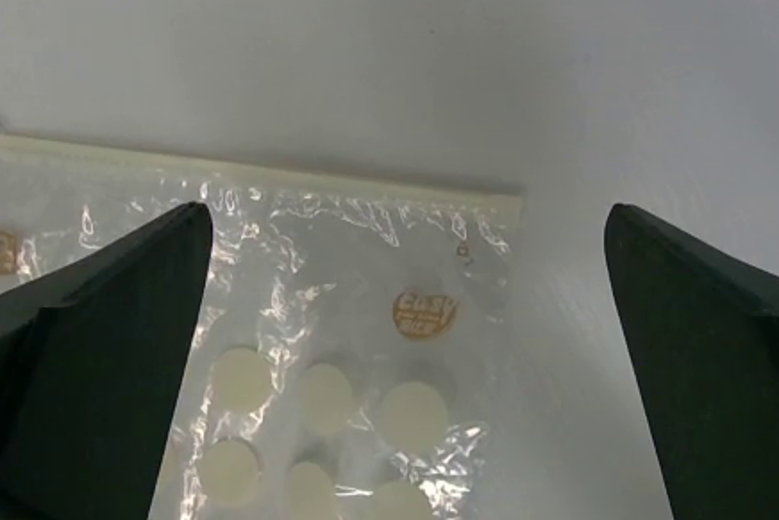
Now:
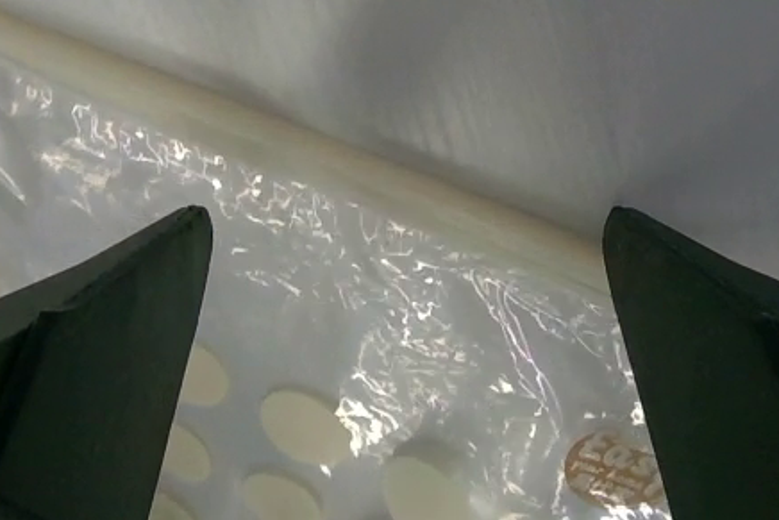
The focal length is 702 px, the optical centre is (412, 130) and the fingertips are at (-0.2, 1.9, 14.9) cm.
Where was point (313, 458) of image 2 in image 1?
[249, 405]
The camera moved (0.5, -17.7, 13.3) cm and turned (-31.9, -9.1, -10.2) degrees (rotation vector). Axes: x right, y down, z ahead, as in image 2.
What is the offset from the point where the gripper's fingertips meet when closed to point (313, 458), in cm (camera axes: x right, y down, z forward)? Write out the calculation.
Match in image 1: (249, 405)
Lens distortion: small
Corrected for the turn = (249, 405) rotated by (31.9, 9.1, 10.2) degrees = (361, -22)
Disparity in y = -22 - 458 = -480 px
Pixels from centre = -22 - 130 = -152 px
Depth = (focal length * move down - pixels from centre * move ahead) / disparity = (702 * (-17.7) - (-152) * 13.3) / (-480) = (-12425.4 - (-2021.6)) / (-480) = -10403.8 / (-480) = 21.7 cm
Right of the camera = (x - centre x) * depth / focal length = (313 - 412) * 21.7 / 702 = -3.1 cm
Down from the camera = (y - centre y) * depth / focal length = (458 - 130) * 21.7 / 702 = 10.1 cm
Offset = (right, down, depth) - fingertips = (-3.1, 10.1, 21.7) - (-0.2, 1.9, 14.9) = (-2.9, 8.2, 6.8) cm
If I closed now, would that point be between the fingertips? no
